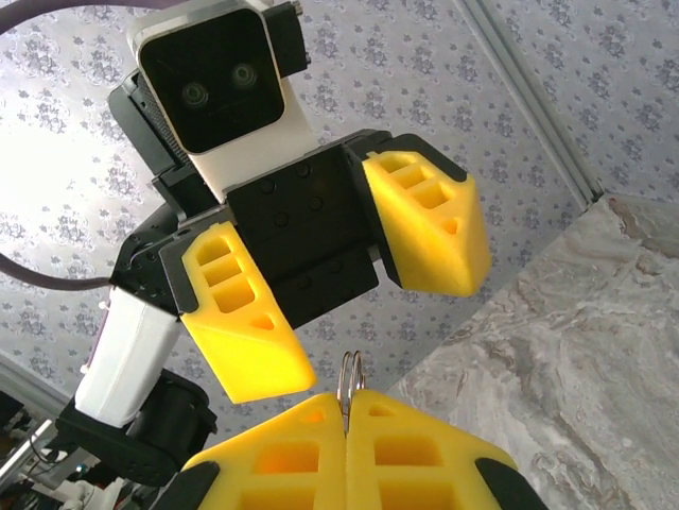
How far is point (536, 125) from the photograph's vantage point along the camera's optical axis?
793mm

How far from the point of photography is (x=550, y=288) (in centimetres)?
72.6

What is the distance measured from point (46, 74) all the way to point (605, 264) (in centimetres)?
93.2

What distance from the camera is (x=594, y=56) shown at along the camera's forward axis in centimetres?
60.5

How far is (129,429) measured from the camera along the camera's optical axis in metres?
0.41

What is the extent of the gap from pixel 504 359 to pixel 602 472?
0.743ft

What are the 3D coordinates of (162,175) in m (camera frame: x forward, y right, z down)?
(0.246, -0.106, -0.047)

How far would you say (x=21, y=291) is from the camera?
695 millimetres

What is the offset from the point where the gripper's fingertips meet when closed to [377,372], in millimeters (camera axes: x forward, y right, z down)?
(790, 76, 214)

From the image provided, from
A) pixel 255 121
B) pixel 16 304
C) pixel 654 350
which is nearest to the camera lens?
pixel 255 121

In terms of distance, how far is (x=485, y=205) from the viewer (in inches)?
32.57

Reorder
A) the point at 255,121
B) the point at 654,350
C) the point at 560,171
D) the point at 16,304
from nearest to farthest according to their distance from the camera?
the point at 255,121 < the point at 654,350 < the point at 16,304 < the point at 560,171

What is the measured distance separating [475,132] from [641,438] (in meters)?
0.55

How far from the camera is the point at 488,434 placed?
0.61 metres

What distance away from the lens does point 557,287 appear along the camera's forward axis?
2.346ft

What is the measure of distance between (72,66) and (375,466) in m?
0.77

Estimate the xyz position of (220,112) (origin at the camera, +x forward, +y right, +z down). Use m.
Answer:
(0.151, -0.044, -0.052)

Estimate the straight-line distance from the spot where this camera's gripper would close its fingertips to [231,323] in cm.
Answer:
3.9

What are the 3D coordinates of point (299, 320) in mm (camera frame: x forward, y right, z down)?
(187, -19, 29)

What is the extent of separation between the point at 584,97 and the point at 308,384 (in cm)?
77.2

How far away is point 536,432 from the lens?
55.7 cm

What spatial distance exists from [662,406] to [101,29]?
91.2 cm

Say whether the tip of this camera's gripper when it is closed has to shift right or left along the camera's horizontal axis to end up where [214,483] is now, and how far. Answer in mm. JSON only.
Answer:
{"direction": "left", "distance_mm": 19}

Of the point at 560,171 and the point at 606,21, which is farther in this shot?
the point at 560,171

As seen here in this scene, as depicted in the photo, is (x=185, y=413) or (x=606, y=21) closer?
(x=185, y=413)

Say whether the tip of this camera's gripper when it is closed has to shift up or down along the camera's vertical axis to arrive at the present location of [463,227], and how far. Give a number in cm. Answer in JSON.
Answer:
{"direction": "up", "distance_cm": 4.3}

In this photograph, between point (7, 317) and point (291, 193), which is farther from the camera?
point (7, 317)
